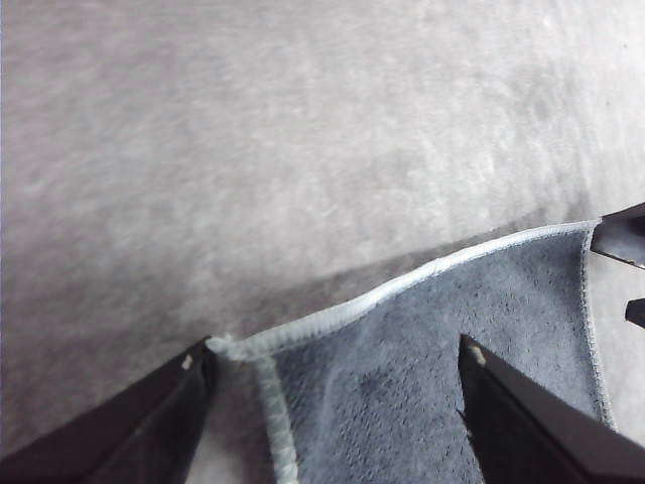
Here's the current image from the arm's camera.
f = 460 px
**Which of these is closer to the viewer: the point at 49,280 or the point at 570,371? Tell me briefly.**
The point at 49,280, I think.

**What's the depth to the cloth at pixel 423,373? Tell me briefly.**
It's about 0.185 metres away.

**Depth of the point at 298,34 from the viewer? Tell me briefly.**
Depth: 0.173 metres.

